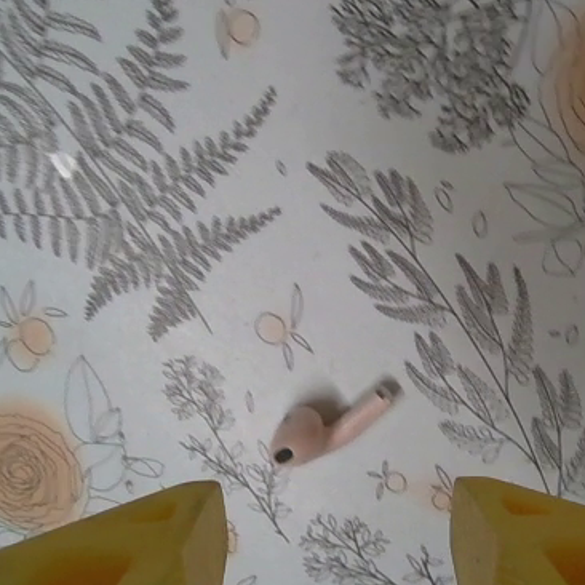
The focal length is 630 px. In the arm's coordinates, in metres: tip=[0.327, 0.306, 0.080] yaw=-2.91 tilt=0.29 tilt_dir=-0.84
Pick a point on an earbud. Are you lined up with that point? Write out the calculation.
Earbud: pixel (302, 438)
Going straight down, the gripper lands at: (371, 363)
Gap right in the picture ≈ -0.018 m
Gap up in the picture ≈ -0.018 m
Picture right, in the arm's axes = (cos(yaw), sin(yaw)) = (cos(-2.91), sin(-2.91)) = (-0.973, -0.230)
Picture up, in the arm's axes = (-sin(yaw), cos(yaw)) = (0.230, -0.973)
Move = gap right × picture right + gap up × picture up = -0.018 × (-0.973, -0.230) + (-0.018) × (0.230, -0.973) = (0.013, 0.022) m
Target = tip + move = (0.327, 0.306) + (0.013, 0.022) = (0.340, 0.328) m
Length of the move = √(0.013² + 0.022²) = 0.026 m
Lined up (within 0.02 m)? 0.026 ≥ 0.02, so no
